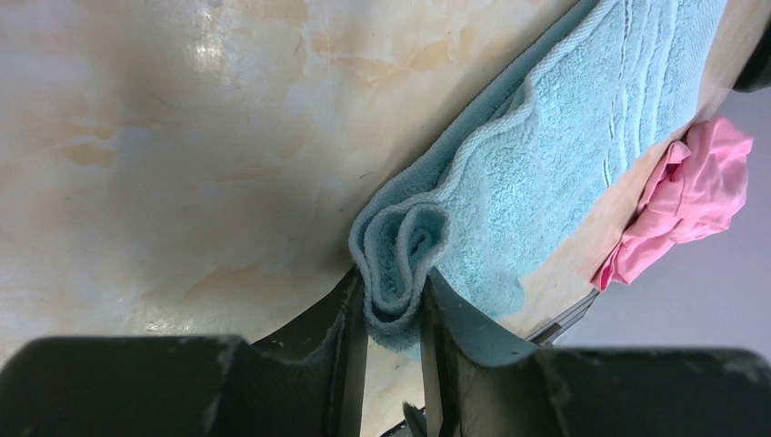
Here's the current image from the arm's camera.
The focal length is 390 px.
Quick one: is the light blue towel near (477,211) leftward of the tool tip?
nope
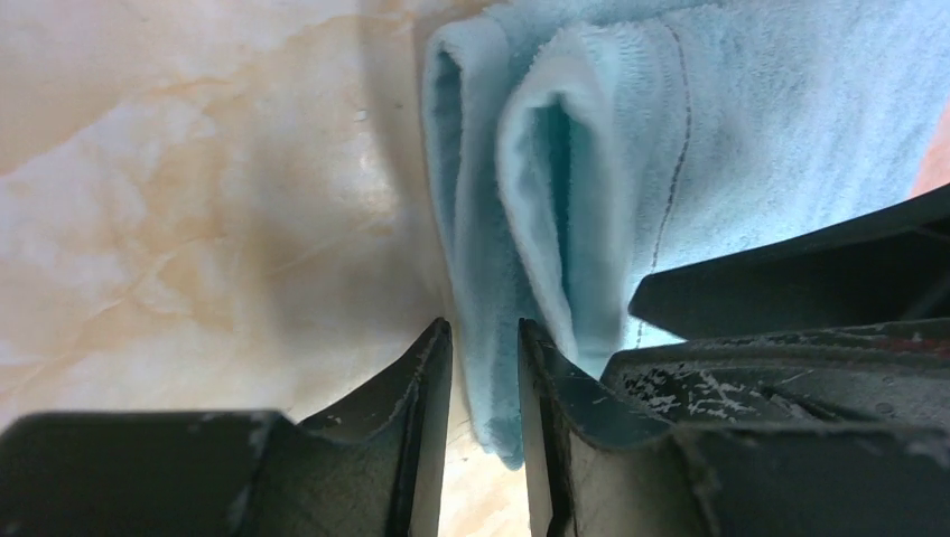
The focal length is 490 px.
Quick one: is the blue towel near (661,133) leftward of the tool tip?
nope
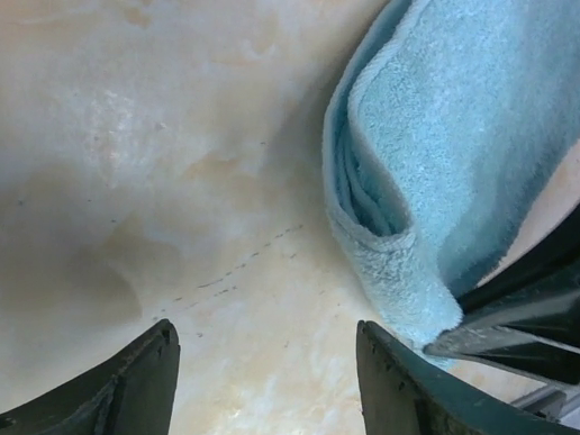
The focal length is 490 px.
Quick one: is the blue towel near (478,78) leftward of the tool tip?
nope
